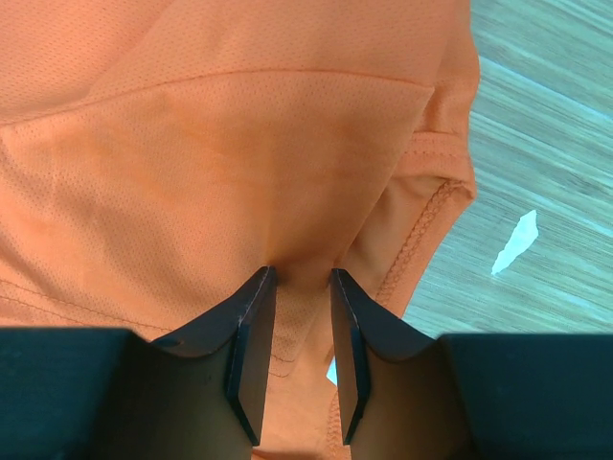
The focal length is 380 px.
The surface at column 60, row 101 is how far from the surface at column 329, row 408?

16.4 centimeters

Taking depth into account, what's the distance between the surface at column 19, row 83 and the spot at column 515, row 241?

19.1 centimeters

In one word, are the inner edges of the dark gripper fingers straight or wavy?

Straight.

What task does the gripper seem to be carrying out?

It seems to be handling or folding a piece of cloth on a table.

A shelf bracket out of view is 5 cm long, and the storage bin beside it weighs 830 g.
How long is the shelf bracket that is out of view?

The shelf bracket is 5 cm long.

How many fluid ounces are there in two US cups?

There are 16 US fluid ounces in two US cups.

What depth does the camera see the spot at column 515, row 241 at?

15.1 centimeters

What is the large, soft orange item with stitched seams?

It is a piece of fabric, probably a garment such as a shirt.

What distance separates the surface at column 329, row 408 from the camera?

17.2 centimeters

